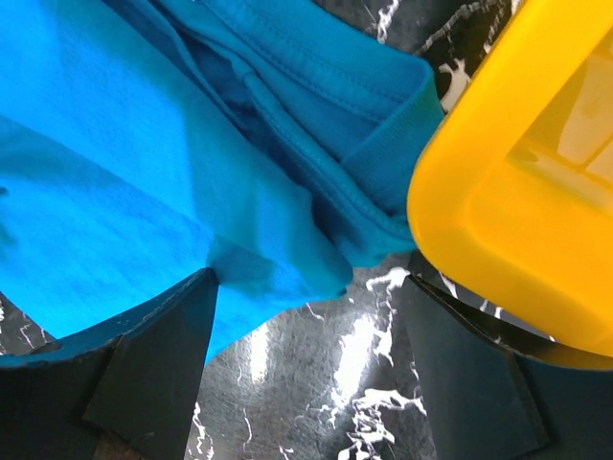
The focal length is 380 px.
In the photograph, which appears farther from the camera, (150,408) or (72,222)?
(72,222)

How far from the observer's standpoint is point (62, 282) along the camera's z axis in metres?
0.175

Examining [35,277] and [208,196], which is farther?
[35,277]

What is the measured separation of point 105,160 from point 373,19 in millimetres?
94

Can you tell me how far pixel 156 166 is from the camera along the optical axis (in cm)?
11.2

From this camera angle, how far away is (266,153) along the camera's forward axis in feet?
0.425

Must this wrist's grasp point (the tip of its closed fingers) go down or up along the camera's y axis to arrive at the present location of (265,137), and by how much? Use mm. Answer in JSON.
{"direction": "up", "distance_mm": 53}

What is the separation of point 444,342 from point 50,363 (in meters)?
0.089

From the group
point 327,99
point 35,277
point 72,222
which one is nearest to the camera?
point 327,99

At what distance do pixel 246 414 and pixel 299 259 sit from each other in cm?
18.1

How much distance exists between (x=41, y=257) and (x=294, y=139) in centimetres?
13.5

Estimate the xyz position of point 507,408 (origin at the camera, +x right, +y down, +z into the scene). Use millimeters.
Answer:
(37, 33, 69)

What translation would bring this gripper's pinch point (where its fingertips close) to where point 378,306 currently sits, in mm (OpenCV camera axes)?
(33, 13, 20)

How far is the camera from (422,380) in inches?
4.82

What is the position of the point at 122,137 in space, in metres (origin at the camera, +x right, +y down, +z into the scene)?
(-0.056, -0.029, 0.110)

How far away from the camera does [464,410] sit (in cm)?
8.9

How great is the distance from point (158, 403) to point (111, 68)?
91mm

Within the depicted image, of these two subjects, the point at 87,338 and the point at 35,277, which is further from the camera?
the point at 35,277

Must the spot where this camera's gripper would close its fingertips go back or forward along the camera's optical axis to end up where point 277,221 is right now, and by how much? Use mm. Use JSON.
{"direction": "back", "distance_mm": 39}

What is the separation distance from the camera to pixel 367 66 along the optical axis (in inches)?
4.69

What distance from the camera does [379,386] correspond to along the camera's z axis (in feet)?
0.637

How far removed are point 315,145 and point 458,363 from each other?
0.074m

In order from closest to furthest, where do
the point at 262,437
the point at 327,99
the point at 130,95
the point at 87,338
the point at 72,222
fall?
the point at 87,338 < the point at 130,95 < the point at 327,99 < the point at 72,222 < the point at 262,437

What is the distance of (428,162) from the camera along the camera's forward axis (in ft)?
0.254

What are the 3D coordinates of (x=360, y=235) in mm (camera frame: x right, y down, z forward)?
(15, 0, 114)

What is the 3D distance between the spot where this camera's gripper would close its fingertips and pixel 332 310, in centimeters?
3.7

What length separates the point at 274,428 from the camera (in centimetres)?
24.7
